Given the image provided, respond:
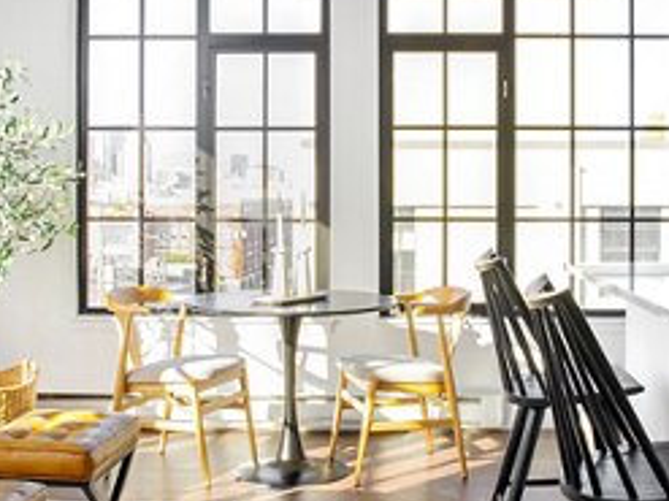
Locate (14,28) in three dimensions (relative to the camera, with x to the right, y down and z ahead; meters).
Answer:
(-1.78, -1.24, 6.26)

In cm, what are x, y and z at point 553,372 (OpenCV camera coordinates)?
(50, 28, 255)

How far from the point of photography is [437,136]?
245 inches

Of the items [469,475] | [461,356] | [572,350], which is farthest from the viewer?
[461,356]

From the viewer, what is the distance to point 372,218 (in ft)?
20.3

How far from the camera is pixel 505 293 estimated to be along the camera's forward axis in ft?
10.5

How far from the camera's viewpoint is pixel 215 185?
6.27m

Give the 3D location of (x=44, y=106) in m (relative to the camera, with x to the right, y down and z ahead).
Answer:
(-1.61, -0.80, 6.27)

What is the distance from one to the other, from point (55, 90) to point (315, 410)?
229 centimetres

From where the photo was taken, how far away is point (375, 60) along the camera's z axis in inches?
242

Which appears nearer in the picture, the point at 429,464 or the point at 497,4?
the point at 429,464

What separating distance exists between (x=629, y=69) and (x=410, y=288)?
1745 mm

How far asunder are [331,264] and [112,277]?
1.26 meters

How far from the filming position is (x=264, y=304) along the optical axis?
4702mm

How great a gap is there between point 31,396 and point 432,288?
2.09m

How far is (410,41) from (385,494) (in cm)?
268

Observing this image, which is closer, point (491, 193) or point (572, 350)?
point (572, 350)

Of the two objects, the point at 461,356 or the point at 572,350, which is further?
the point at 461,356

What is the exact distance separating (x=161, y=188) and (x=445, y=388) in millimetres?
2290

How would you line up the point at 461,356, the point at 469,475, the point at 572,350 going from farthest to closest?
the point at 461,356 > the point at 469,475 > the point at 572,350

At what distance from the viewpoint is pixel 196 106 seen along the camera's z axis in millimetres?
6287

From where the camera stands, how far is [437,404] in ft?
19.5

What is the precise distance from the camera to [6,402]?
527cm
